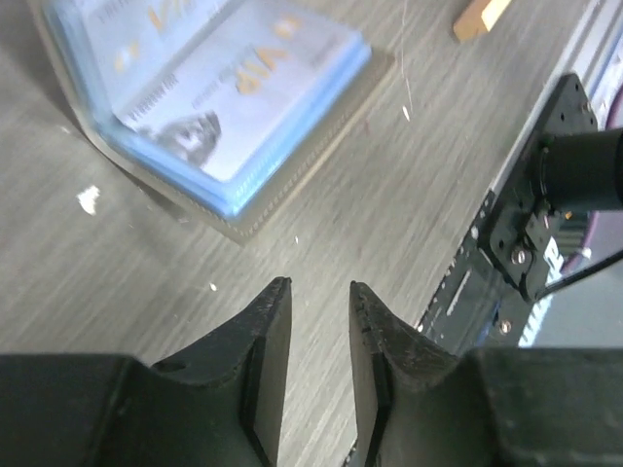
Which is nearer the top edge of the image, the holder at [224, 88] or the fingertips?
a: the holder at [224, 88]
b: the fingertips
a
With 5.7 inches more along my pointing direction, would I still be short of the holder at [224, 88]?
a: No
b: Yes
a
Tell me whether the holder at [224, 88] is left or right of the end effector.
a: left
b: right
a
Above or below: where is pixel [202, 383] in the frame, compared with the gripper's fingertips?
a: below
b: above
a
